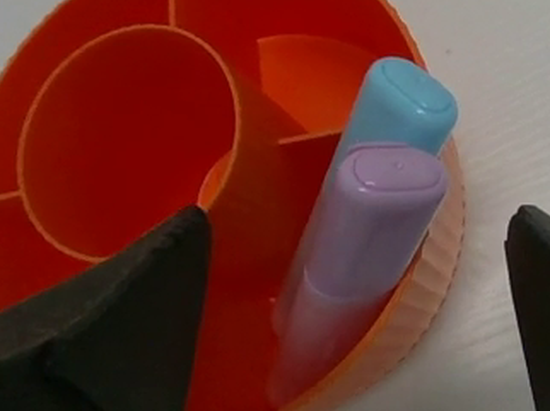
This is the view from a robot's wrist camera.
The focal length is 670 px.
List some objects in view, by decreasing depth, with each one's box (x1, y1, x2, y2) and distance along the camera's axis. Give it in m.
light blue marker: [328, 58, 458, 177], 0.139 m
purple marker: [268, 143, 448, 406], 0.128 m

